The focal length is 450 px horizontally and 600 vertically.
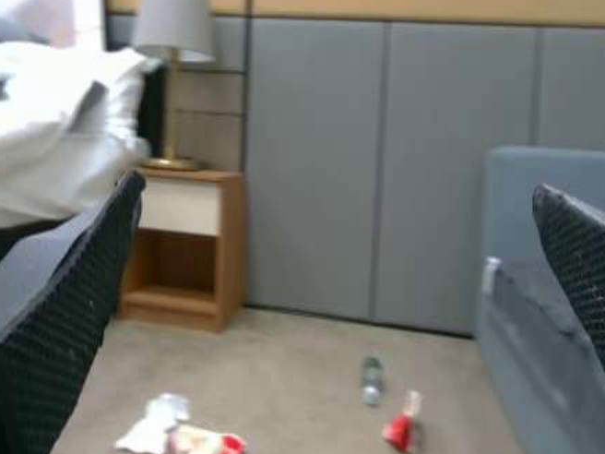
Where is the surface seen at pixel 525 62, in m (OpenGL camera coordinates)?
(0.829, 0.460, -1.640)

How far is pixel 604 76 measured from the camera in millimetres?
1595

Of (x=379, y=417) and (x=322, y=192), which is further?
(x=322, y=192)

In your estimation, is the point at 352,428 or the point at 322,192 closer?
the point at 352,428

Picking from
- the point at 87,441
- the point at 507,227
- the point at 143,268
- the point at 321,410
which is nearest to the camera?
the point at 87,441

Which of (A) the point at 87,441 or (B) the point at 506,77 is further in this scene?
(B) the point at 506,77

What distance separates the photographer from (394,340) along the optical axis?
1695mm

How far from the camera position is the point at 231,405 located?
1199mm

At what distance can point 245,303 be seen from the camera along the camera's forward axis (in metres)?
1.93

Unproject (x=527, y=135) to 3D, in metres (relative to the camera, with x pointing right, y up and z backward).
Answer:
(0.842, 0.258, -1.660)

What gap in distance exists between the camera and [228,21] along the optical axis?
72.11 inches

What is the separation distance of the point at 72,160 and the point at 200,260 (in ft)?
2.13

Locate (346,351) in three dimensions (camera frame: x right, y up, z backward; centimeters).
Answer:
(15.2, -32.2, -157.1)

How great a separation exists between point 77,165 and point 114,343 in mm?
454

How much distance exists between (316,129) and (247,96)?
1.001 ft

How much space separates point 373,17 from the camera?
1724 millimetres

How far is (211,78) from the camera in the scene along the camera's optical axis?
1.85m

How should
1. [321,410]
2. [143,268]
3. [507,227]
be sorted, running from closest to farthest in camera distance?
[321,410], [507,227], [143,268]

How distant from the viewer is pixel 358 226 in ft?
5.94

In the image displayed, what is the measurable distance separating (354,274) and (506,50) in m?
0.86

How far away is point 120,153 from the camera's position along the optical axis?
1.62m

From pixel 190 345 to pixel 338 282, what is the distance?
0.63 metres

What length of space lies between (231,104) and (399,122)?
682mm
